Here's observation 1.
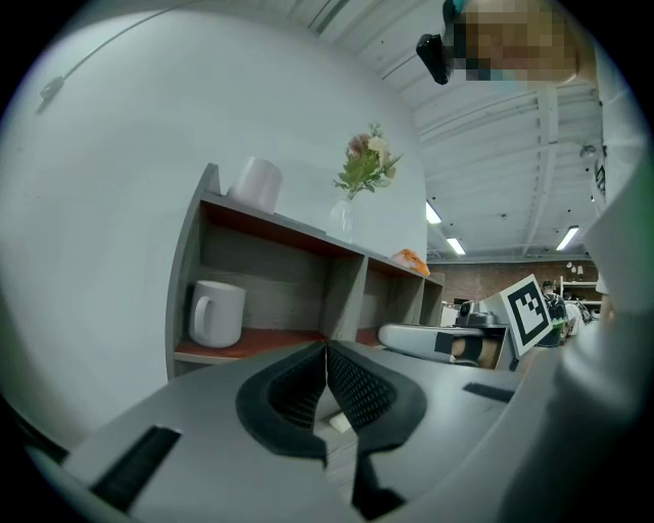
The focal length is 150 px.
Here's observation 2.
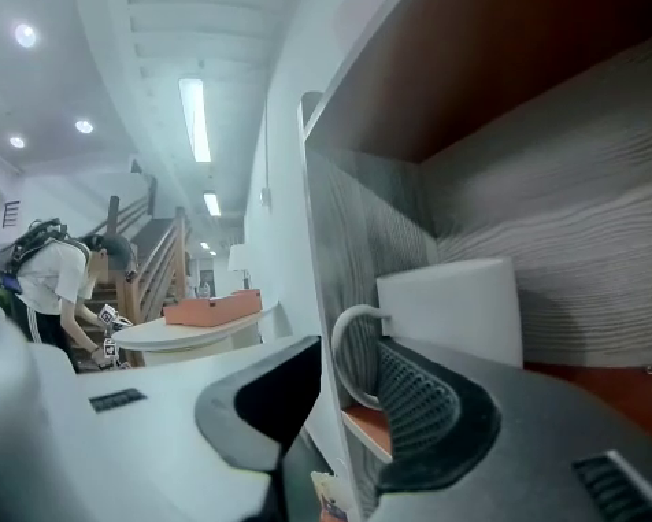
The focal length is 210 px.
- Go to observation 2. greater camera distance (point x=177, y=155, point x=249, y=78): Point x=177, y=155
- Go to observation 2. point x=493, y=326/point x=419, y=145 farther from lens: Point x=419, y=145
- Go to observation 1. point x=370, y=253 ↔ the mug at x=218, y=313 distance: 30 cm
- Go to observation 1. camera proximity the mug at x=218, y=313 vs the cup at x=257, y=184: The mug
